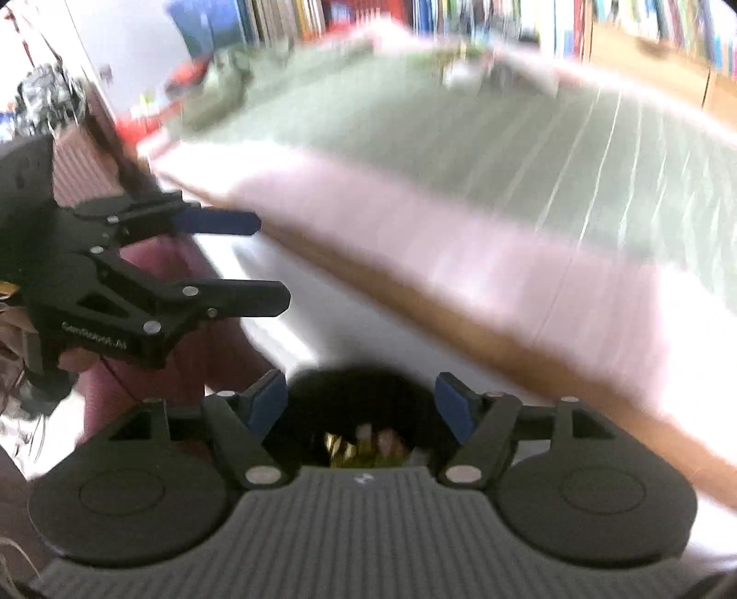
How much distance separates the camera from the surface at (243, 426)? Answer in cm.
7.3 cm
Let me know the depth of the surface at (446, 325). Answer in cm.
18.1 cm
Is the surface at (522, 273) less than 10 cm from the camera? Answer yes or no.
no
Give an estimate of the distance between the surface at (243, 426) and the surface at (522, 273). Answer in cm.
15.7 cm
